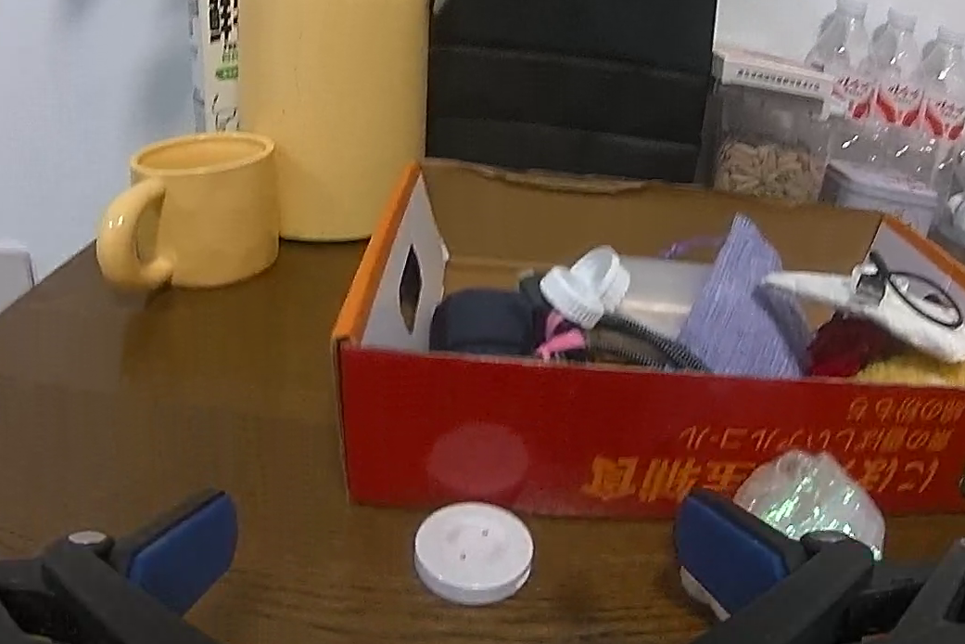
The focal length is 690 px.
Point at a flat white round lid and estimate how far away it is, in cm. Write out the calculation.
Location: (473, 554)
Opposite edges: (413, 554), (533, 554)
Apparent span = 533 - 413 = 120 px
Real span ≈ 4.0 cm
Distance from the camera = focal length · real span / apparent span = 690 · 4.0 / 120 = 23.0 cm
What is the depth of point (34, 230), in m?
0.816
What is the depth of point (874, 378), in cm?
26.6
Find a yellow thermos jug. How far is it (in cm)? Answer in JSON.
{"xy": [333, 46], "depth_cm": 42.0}
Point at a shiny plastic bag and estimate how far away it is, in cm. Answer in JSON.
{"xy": [814, 505], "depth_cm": 17.8}
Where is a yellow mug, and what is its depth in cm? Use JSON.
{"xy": [205, 225], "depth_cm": 39.3}
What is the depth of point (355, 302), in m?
0.244
